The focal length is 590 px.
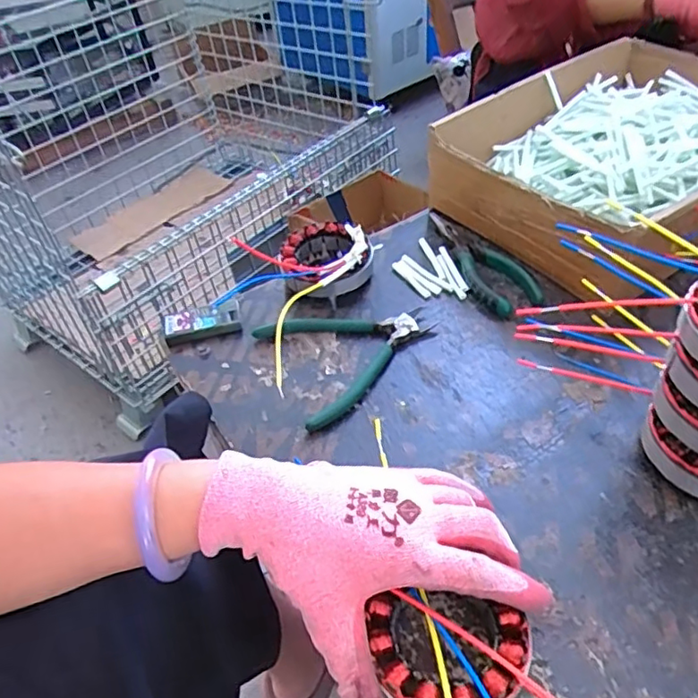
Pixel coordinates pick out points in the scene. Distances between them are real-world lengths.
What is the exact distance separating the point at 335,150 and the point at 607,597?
1.076m

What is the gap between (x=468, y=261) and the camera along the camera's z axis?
21.41 inches

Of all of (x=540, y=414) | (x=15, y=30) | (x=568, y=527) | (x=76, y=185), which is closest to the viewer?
(x=568, y=527)

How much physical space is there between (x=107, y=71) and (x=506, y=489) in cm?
184.9

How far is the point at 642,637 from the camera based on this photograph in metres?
0.327

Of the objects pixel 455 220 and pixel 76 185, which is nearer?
pixel 455 220

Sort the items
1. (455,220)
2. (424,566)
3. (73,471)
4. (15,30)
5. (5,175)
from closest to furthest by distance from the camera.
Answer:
1. (424,566)
2. (73,471)
3. (455,220)
4. (5,175)
5. (15,30)

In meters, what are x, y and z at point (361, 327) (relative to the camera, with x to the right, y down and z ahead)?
(0.011, -0.018, 0.511)

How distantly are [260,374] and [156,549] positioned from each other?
199 millimetres

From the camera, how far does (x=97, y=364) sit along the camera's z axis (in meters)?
1.150

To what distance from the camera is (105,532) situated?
0.306 m

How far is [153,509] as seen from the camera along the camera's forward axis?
1.005 feet

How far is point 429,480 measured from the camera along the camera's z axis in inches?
13.37

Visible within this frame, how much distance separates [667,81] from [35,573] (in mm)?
731

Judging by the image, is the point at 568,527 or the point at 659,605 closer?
the point at 659,605

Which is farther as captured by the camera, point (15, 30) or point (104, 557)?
point (15, 30)

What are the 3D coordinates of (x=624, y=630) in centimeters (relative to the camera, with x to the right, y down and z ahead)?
(15.4, 15.8, 33.1)

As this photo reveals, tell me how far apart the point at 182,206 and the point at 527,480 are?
1401 millimetres

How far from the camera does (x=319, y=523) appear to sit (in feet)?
0.960

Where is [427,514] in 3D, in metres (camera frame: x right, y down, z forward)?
(0.041, 0.086, 0.309)

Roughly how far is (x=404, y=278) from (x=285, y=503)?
31.0cm

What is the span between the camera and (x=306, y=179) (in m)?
1.238

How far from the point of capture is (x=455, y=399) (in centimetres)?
45.5
